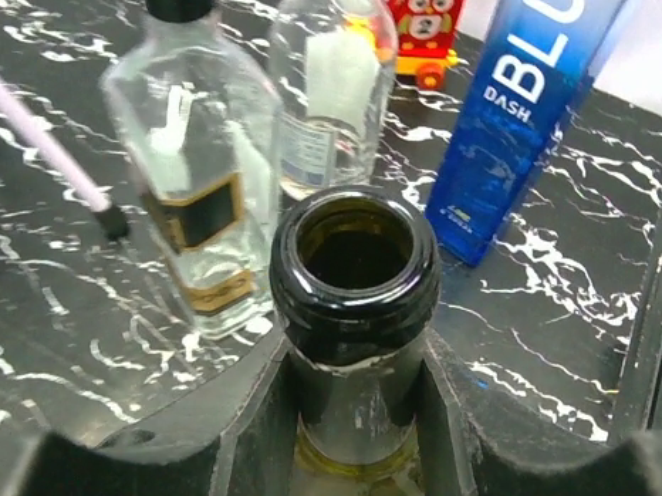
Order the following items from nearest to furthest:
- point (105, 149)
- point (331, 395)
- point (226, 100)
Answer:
point (331, 395)
point (226, 100)
point (105, 149)

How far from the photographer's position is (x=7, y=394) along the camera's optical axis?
360 mm

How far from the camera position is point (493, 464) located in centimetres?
6.1

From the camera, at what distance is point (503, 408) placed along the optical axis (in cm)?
8.6

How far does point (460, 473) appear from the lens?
0.249 feet

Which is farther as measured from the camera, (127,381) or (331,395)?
(127,381)

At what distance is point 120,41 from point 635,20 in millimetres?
514

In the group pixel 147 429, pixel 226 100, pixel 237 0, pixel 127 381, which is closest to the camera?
pixel 147 429

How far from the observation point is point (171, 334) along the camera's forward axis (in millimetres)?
391

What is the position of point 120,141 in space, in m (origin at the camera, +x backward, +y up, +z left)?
(-0.489, 0.091, 0.180)

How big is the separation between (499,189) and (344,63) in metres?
0.13

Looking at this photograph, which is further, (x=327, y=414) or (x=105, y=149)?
(x=105, y=149)

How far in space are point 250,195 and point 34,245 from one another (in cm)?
22.9

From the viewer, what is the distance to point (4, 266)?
41.1 cm

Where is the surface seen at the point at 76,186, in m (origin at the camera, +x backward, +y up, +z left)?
(-0.394, 0.042, 0.175)

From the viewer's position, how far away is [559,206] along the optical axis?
19.33 inches

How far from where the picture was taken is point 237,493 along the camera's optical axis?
0.07 meters

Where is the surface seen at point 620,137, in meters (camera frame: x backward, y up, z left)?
(-0.551, 0.113, -0.294)

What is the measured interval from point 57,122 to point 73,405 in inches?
10.15

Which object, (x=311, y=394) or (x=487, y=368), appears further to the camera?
(x=487, y=368)

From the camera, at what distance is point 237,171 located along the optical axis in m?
0.27

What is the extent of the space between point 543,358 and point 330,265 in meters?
0.34

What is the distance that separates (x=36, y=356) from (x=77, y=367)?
29mm
